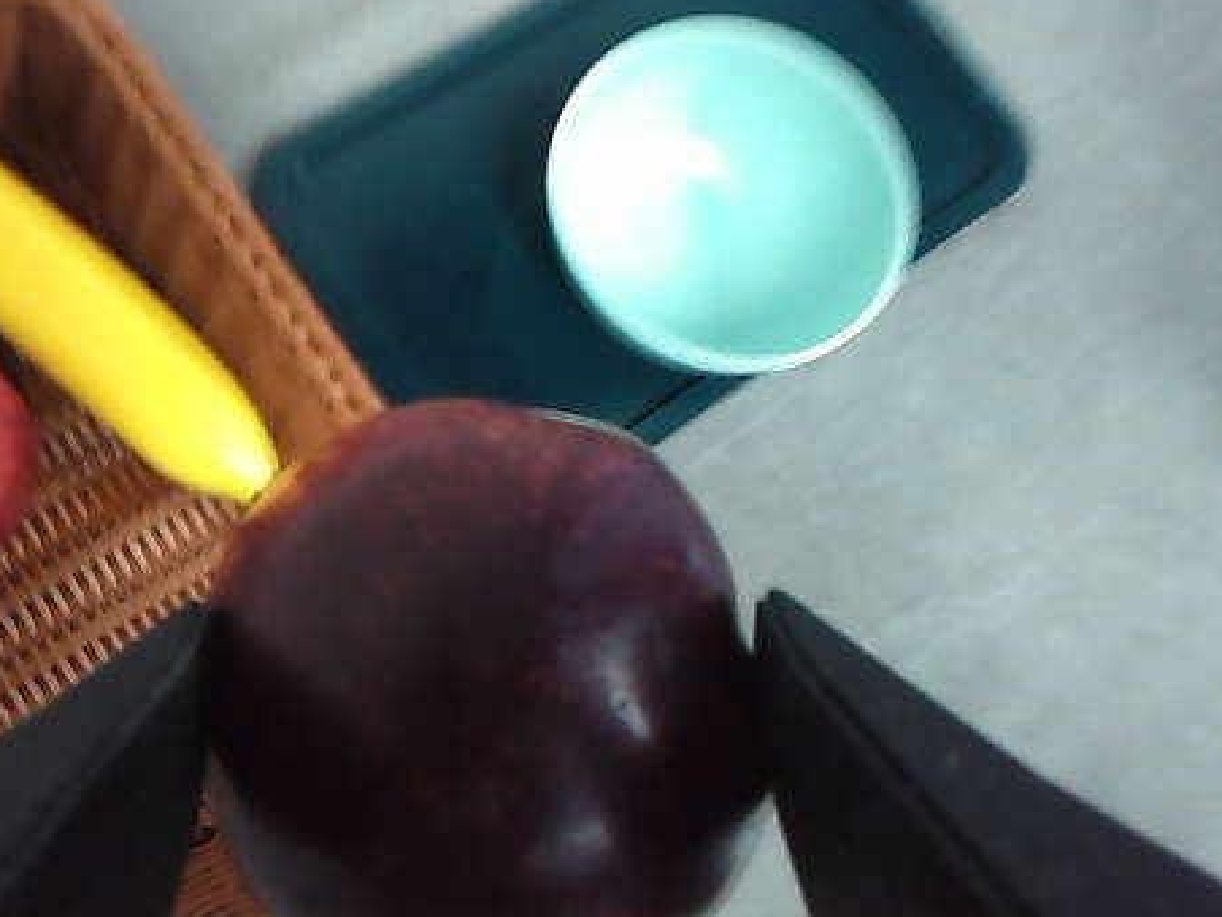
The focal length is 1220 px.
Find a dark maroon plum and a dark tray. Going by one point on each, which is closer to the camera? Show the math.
Dark maroon plum: pixel (490, 766), depth ≈ 10.0 cm
Dark tray: pixel (401, 201), depth ≈ 44.1 cm
Comparison: 10.0 < 44.1
Closer: dark maroon plum
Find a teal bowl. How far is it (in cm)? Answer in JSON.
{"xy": [731, 171], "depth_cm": 45.2}
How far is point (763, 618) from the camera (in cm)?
11.6
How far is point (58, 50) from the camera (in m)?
0.389
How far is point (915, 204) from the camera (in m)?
0.468
